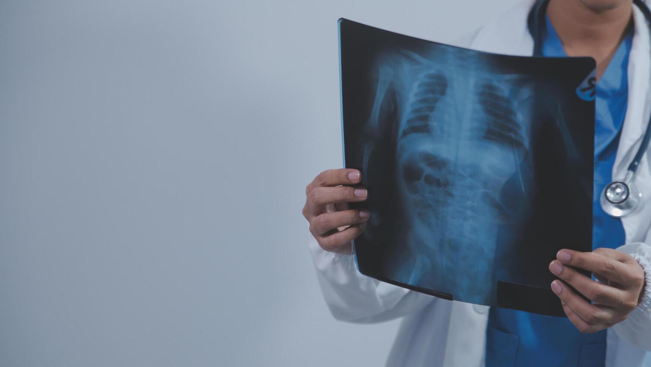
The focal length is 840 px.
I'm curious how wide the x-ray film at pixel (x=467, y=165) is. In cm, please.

Roughly 30.5 cm

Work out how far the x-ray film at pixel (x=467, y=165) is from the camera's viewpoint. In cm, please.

Roughly 89.8 cm

